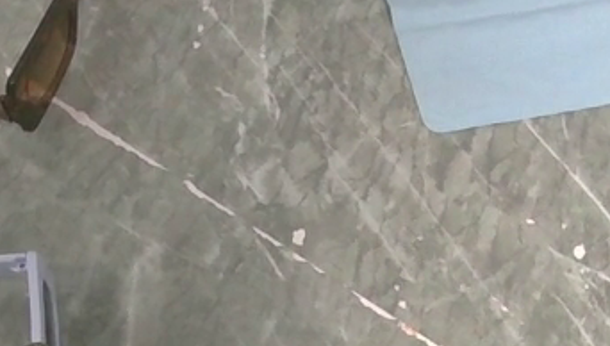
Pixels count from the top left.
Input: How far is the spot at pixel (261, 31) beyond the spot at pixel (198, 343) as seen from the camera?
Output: 7.8 centimetres.
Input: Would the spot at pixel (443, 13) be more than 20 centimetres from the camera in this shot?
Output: Yes.
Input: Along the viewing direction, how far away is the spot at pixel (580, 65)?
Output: 43.6 centimetres.
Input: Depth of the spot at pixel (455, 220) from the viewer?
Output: 39.0 centimetres.
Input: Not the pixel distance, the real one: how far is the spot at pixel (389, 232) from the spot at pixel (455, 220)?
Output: 3.5 centimetres.
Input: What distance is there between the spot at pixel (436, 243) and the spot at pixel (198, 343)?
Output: 12.7 centimetres.
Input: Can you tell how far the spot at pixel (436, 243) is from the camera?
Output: 38.3 centimetres.
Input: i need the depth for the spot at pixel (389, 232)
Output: 38.4 centimetres.
